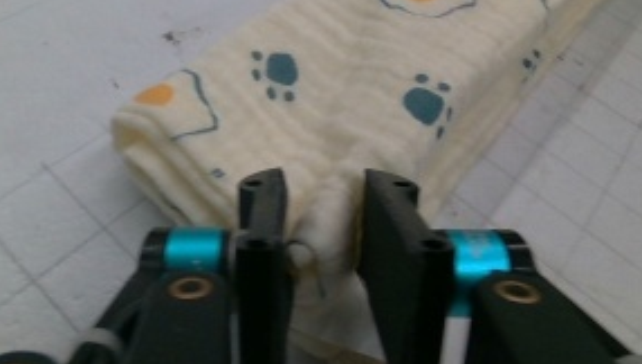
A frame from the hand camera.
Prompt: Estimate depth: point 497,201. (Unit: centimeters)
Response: 15.1 centimeters, roughly.

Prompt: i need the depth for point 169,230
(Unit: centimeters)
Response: Maybe 8.2 centimeters.

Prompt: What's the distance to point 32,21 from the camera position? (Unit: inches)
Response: Its depth is about 5.9 inches.

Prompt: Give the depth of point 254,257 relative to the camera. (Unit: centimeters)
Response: It's about 7.2 centimeters away.

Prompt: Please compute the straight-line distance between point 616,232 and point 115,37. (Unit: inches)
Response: Best guess: 6.6 inches.

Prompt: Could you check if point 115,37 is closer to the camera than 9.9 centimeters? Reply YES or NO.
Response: NO

